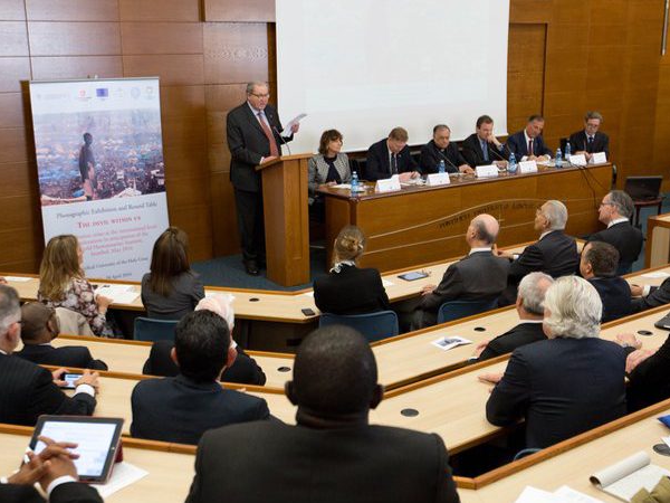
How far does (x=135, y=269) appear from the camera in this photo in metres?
7.36

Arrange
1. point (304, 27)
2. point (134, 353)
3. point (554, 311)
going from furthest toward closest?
1. point (304, 27)
2. point (134, 353)
3. point (554, 311)

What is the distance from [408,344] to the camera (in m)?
4.10

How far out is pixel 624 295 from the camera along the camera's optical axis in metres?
4.53

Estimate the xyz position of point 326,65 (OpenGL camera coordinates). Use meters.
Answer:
(-0.09, 2.07, -8.52)

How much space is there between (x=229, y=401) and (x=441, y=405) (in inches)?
41.0

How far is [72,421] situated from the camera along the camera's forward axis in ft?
7.97

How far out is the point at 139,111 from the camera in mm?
7220

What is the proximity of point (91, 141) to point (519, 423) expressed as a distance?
517 cm

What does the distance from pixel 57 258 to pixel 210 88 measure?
398 cm

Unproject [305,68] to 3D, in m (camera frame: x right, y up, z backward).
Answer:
(-0.32, 2.00, -8.39)

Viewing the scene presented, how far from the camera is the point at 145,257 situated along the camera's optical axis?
7.41 meters

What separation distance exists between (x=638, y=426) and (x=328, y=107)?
20.7 ft

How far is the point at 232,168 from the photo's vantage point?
7.73 meters

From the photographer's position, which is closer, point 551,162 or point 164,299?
point 164,299

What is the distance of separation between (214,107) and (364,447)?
22.5ft

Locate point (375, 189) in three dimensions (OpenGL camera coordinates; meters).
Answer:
(0.41, 0.62, -7.62)

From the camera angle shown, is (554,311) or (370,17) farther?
(370,17)

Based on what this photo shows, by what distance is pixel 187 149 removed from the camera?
7.96 meters

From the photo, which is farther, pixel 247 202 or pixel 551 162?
pixel 551 162

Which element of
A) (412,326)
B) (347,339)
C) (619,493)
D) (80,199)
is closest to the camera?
(347,339)

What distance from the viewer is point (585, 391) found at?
2991 millimetres

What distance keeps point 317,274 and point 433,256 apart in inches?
48.9
